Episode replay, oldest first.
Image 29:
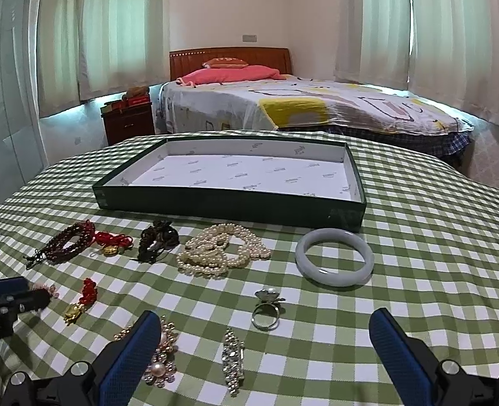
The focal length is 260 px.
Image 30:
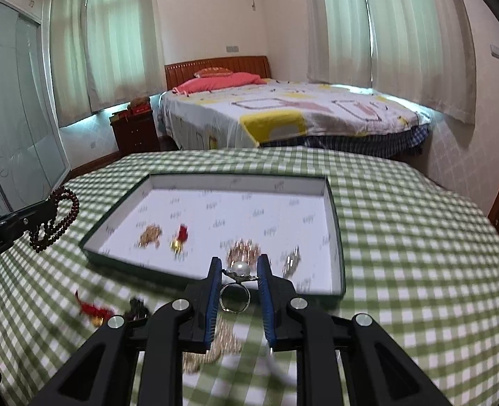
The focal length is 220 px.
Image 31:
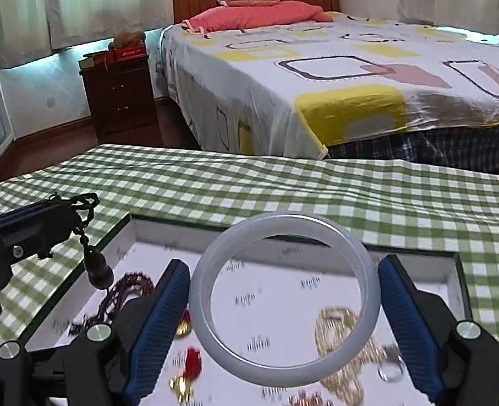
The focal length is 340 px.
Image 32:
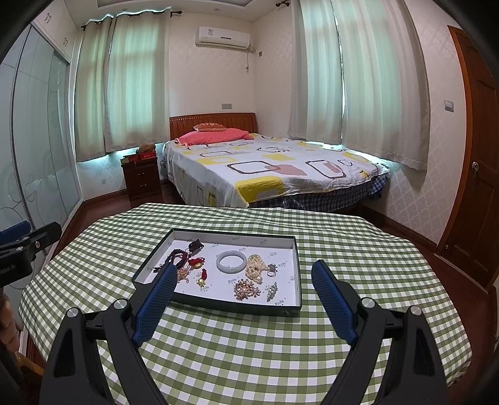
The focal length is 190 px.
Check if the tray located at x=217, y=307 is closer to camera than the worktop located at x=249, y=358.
nope
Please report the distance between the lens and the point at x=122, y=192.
roughly 2.310 m
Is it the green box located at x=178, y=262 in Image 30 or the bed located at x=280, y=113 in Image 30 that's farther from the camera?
the bed
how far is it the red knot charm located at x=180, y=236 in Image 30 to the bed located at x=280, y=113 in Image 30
roughly 0.507 m
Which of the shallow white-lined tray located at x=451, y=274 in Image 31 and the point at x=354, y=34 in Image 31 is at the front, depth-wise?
the shallow white-lined tray located at x=451, y=274 in Image 31
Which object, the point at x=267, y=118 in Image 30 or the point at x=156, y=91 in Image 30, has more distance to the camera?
the point at x=156, y=91 in Image 30
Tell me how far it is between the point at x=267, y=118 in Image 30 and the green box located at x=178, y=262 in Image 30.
roughly 0.497 m
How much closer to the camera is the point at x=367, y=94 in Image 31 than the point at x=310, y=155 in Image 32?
0.783 m
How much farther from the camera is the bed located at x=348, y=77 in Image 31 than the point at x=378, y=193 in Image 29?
0.301 m
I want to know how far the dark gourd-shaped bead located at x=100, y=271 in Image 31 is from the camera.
roughly 0.169 m
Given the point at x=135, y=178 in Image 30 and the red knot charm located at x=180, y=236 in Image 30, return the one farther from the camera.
the point at x=135, y=178 in Image 30
